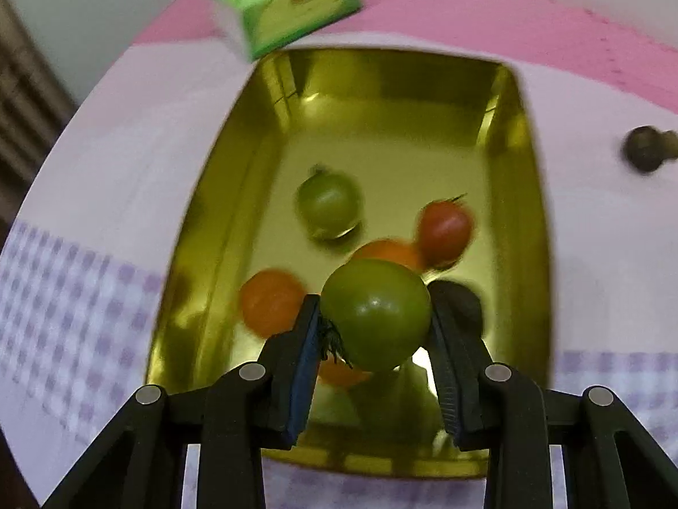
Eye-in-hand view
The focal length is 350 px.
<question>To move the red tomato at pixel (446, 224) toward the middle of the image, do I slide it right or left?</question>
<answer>left</answer>
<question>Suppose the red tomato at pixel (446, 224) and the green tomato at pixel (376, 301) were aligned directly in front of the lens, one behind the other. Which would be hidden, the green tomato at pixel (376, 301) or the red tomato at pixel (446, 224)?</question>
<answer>the red tomato</answer>
